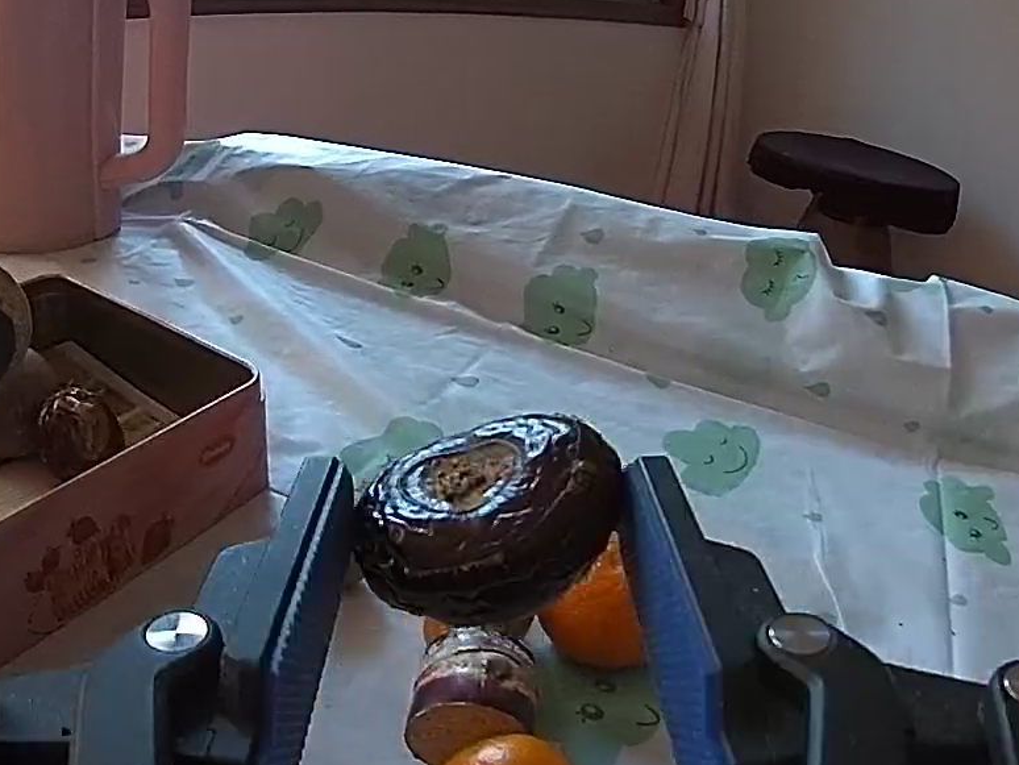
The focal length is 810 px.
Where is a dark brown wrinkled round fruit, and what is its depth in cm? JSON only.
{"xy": [473, 528], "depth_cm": 10.5}
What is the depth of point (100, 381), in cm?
34.0
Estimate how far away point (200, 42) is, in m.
1.27
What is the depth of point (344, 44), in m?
1.49
